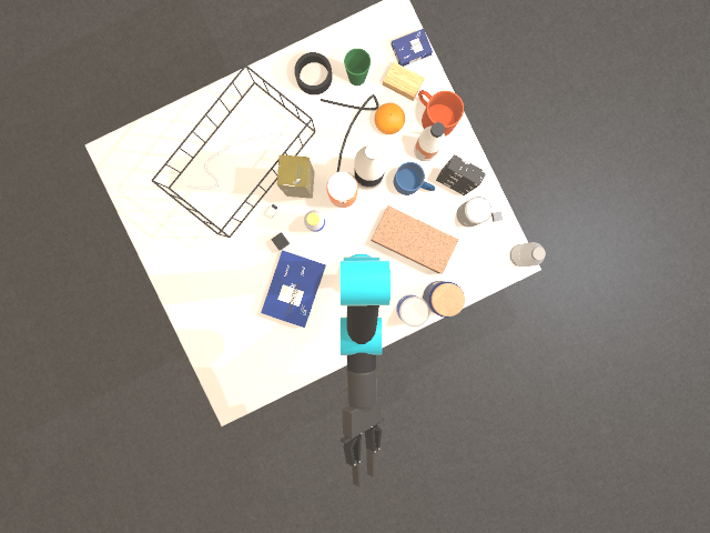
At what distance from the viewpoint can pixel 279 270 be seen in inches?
59.07

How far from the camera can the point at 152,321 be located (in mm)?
2277

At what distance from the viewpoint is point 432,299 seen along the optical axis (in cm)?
137.8

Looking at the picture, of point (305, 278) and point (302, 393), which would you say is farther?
point (302, 393)

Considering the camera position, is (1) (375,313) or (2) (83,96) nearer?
(1) (375,313)

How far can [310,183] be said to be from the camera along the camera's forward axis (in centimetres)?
141.3

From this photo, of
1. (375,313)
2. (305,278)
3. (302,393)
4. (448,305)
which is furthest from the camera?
(302,393)

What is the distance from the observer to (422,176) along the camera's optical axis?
4.830 feet

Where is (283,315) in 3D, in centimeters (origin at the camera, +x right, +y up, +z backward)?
(-18.4, -12.7, -150.0)

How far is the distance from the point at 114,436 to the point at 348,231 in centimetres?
140.5

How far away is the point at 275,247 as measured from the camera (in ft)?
5.006

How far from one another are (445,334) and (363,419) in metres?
1.103

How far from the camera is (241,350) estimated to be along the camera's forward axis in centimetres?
152.4

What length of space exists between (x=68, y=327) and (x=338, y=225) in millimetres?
1355

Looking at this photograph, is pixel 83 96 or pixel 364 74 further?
pixel 83 96

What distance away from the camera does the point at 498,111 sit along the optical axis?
2.289 m

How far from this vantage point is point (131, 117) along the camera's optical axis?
228.2 centimetres

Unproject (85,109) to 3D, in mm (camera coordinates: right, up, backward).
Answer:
(-1053, 615, -2282)

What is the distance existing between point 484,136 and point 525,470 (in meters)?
1.318

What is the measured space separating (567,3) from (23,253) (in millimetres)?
2345

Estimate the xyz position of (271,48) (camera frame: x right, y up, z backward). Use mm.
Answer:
(-329, 855, -2287)

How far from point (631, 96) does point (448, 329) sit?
1.165 meters

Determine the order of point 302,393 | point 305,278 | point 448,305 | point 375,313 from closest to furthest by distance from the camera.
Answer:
point 375,313 → point 448,305 → point 305,278 → point 302,393
